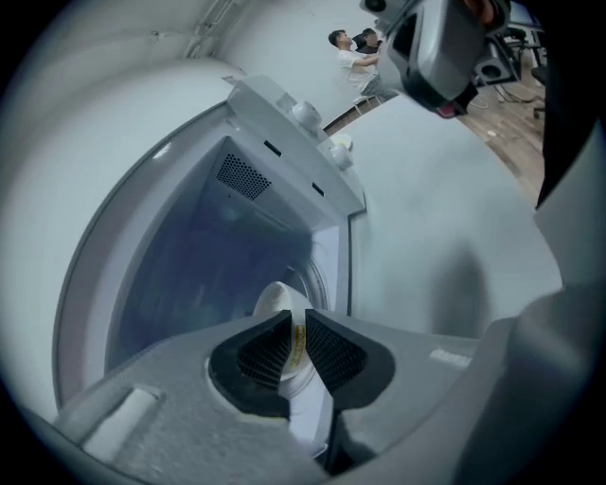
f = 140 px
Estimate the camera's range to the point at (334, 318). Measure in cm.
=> Roughly 8.5 centimetres
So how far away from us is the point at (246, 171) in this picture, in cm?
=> Roughly 14.1 centimetres
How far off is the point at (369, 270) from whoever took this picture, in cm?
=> Roughly 19.7 centimetres
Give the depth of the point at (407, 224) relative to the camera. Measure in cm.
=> Roughly 18.1 centimetres
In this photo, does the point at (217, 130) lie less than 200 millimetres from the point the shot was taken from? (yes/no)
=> Yes
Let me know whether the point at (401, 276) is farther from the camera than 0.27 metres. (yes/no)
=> No
